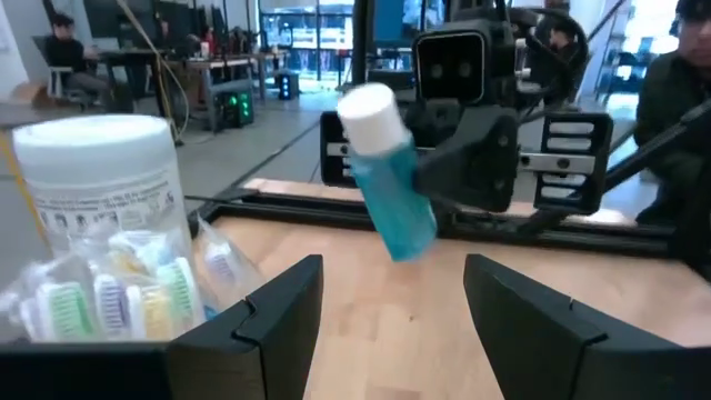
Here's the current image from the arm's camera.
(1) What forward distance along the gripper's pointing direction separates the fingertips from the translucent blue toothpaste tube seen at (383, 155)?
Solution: Approximately 4.5 centimeters
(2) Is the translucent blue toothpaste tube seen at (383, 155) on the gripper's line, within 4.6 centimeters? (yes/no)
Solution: Yes
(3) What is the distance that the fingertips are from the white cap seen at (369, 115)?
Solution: Approximately 5.7 centimeters
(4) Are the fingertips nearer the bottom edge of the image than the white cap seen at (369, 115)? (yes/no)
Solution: Yes
